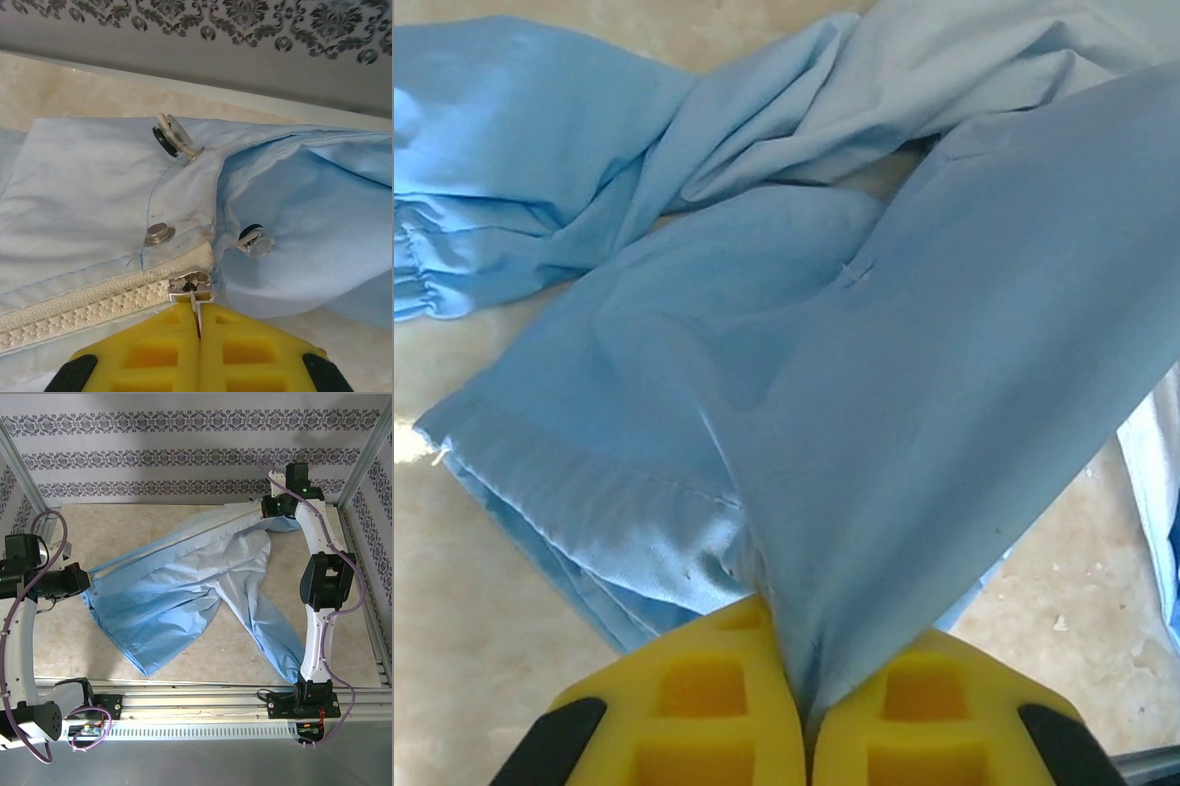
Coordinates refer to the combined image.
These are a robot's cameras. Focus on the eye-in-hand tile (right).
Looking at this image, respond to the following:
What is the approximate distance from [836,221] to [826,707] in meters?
0.31

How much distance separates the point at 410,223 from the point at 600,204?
82 mm

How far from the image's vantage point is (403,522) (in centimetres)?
29.6

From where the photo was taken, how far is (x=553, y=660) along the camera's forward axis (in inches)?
12.58

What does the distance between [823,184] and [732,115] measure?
0.07m

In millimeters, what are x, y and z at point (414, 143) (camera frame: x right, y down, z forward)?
(-150, -101, 263)

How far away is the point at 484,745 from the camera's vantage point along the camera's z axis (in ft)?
1.00

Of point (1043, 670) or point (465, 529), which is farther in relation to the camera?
point (1043, 670)

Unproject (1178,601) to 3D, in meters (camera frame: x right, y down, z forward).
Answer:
(0.310, 0.166, 0.496)

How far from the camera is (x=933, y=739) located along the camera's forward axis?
5.9 cm

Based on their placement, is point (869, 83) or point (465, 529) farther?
point (869, 83)

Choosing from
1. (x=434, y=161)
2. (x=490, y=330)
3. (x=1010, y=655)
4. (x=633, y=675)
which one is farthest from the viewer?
(x=1010, y=655)

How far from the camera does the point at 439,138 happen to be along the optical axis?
10.46 inches

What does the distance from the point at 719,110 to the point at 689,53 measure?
58 mm

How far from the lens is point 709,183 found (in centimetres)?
34.2

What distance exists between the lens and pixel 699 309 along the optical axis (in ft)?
1.03

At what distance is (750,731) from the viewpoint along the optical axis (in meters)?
0.06
